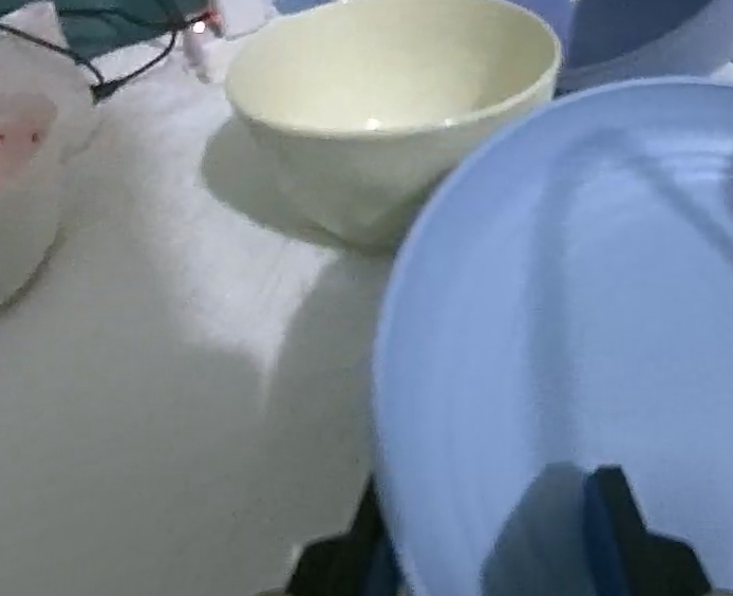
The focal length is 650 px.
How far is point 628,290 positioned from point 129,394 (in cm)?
16.2

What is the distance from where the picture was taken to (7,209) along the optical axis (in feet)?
0.703

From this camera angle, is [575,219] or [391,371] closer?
[391,371]

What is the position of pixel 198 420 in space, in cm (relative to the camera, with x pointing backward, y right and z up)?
(-20.0, -5.5, -3.8)

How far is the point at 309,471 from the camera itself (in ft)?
0.597

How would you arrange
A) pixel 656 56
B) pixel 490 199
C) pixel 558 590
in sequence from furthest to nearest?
1. pixel 656 56
2. pixel 490 199
3. pixel 558 590

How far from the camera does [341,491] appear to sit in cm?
17.6

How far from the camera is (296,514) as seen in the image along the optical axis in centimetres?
17.3

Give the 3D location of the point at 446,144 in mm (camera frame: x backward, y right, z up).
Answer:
(-183, 22, 44)

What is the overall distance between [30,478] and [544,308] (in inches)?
6.79

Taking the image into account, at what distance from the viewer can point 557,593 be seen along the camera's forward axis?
0.345 ft

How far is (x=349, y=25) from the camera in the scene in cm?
25.7

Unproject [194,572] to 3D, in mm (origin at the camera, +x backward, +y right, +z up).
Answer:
(-164, -50, -74)

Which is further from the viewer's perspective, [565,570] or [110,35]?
[110,35]

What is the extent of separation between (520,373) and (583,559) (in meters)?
0.042

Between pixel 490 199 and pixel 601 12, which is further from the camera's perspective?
pixel 601 12

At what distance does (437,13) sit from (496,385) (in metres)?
0.185

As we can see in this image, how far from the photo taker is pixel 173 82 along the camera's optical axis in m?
0.369

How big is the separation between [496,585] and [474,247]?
72mm

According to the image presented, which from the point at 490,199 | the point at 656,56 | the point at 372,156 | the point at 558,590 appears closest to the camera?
the point at 558,590

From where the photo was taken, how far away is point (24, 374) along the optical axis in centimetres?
22.3

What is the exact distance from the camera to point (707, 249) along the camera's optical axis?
0.151 m
